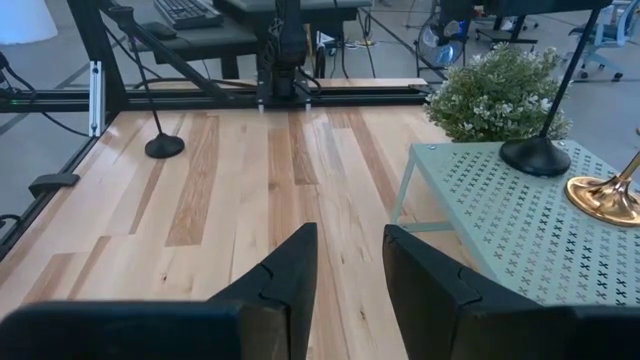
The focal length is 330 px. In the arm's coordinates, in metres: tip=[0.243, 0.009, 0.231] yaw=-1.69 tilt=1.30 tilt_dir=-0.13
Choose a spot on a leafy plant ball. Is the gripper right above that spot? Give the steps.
Leafy plant ball: pixel (500, 95)
Where the gripper would land: below the image
Gap right in the image ≈ 0.228 m
Gap up in the image ≈ 0.332 m
Image right, in the arm's axes = (cos(yaw), sin(yaw)) = (cos(-1.69), sin(-1.69)) = (-0.119, -0.993)
Image up, in the arm's axes = (-sin(yaw), cos(yaw)) = (0.993, -0.119)
Move = gap right * image right + gap up * image up = 0.228 * (-0.119, -0.993) + 0.332 * (0.993, -0.119) = (0.303, -0.266) m
Target = tip + move = (0.243, 0.009) + (0.303, -0.266) = (0.546, -0.257) m
Length of the move = sqrt(0.303^2 + (-0.266)^2) = 0.403 m
Lined up (within 0.02 m)? 0.403 >= 0.02, so no
